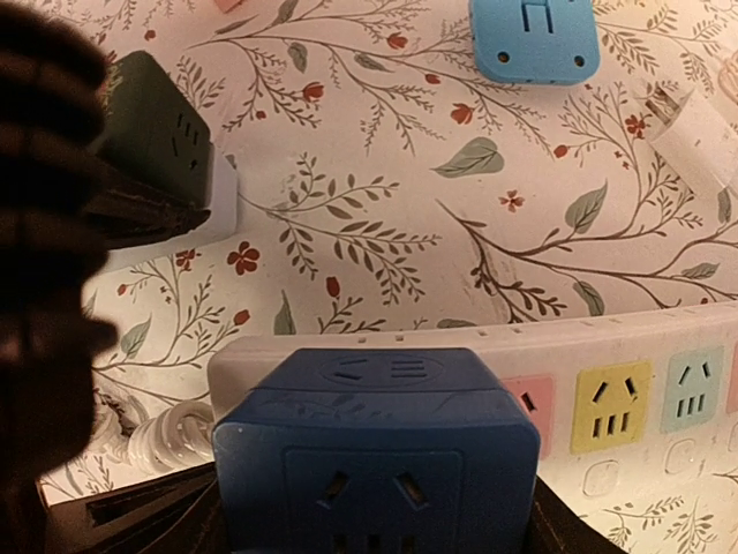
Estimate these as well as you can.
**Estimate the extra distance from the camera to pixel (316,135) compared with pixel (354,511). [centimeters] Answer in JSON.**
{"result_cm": 12.6}

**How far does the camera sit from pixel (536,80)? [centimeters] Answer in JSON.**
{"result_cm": 16.2}

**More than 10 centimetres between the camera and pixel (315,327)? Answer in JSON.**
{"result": true}

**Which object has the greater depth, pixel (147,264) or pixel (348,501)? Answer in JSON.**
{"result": "pixel (147,264)"}

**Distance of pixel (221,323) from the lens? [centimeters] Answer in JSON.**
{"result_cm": 18.8}

